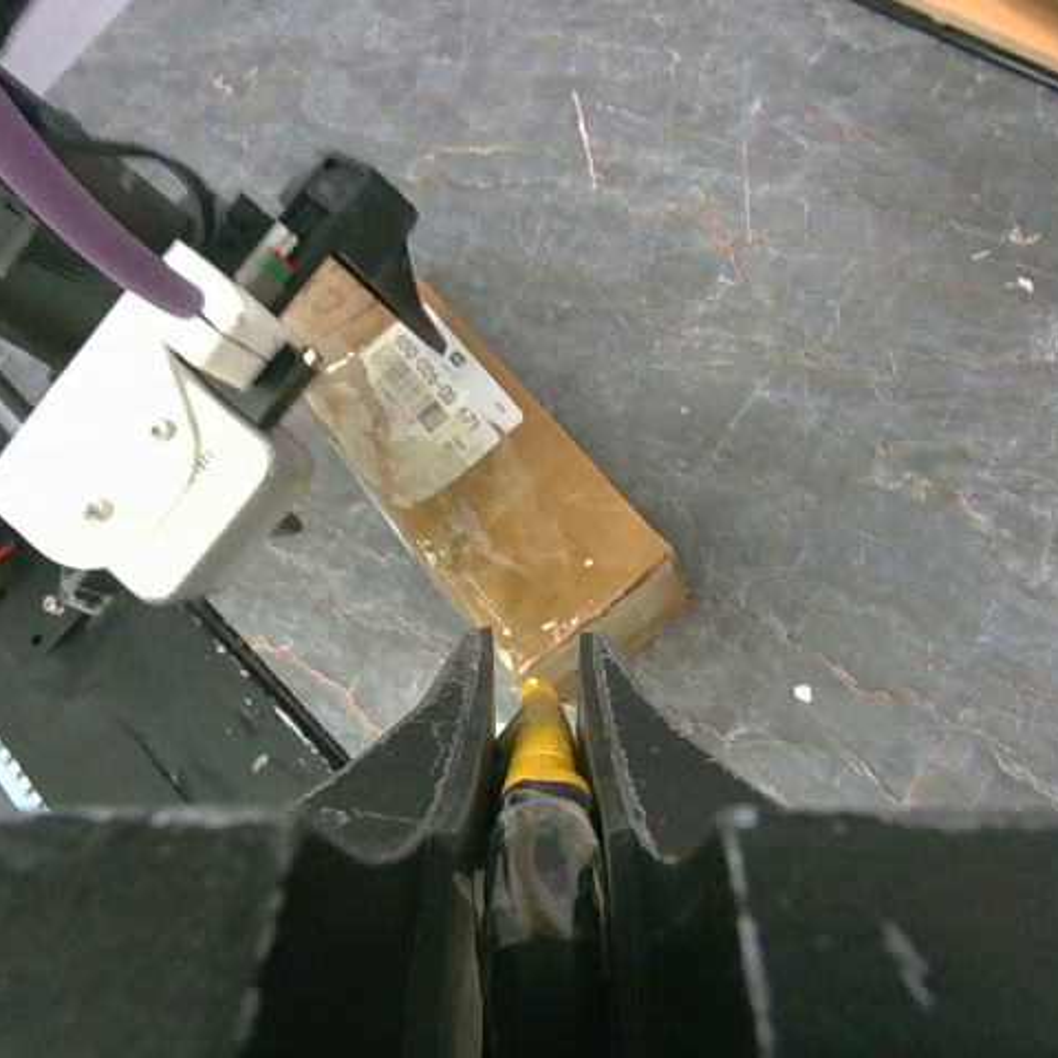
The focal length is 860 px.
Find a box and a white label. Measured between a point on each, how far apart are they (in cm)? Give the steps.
Box: pixel (521, 530), depth ≈ 32.1 cm
White label: pixel (448, 406), depth ≈ 34.5 cm
Difference in the image plane ≈ 5.8 cm
Depth difference = 34.5 - 32.1 = 2.4 cm
Distance = sqrt(difference in the image plane^2 + depth difference^2) = sqrt(5.8^2 + 2.4^2) = 6.3 cm
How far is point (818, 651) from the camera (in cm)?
35.0
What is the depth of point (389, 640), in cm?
40.1
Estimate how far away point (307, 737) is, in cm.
39.6
